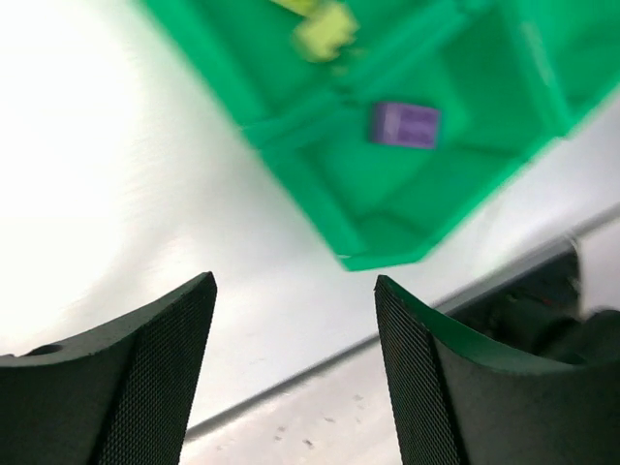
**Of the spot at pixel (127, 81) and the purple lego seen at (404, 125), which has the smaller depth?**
spot at pixel (127, 81)

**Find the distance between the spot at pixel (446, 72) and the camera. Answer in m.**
0.296

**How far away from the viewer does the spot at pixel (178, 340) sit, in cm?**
11.0

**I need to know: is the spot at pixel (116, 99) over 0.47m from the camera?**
no

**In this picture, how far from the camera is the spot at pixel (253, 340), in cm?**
32.1

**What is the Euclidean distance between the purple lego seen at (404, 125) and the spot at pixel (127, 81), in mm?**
195

